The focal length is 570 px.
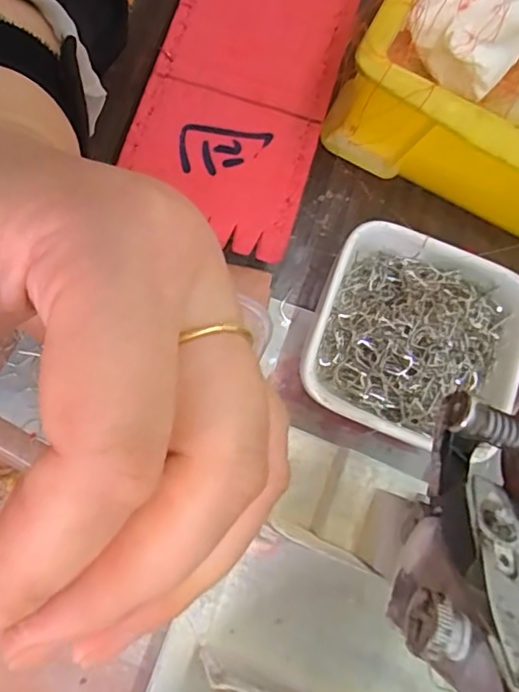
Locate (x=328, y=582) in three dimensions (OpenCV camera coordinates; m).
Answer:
(0.023, 0.086, 0.233)

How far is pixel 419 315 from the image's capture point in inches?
9.47

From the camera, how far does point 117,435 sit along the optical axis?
87 mm

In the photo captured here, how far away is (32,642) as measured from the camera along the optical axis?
3.82 inches

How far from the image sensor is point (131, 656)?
236 mm

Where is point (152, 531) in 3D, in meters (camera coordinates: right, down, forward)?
(-0.018, 0.030, 0.098)

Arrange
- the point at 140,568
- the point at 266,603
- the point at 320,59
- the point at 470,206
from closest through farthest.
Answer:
the point at 140,568 < the point at 266,603 < the point at 320,59 < the point at 470,206

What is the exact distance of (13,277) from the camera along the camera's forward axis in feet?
0.331

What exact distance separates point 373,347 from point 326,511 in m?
0.067

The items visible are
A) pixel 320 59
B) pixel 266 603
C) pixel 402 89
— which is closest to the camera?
pixel 402 89

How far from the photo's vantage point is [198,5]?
9.73 inches

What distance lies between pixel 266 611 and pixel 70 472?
0.533 feet

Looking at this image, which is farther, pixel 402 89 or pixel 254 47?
pixel 254 47

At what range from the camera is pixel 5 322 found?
109 mm

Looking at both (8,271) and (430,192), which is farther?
(430,192)

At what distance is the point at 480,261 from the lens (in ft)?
0.811

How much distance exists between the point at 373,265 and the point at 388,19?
10.0 centimetres

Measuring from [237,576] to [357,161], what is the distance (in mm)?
187

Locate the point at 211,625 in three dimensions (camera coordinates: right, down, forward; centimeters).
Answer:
(-1.9, 9.9, 22.3)

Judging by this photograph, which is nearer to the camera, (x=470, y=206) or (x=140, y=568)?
(x=140, y=568)

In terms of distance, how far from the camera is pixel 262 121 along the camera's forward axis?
24.5 cm

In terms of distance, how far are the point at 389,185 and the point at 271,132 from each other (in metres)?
0.066

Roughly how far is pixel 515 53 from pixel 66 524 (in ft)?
0.984
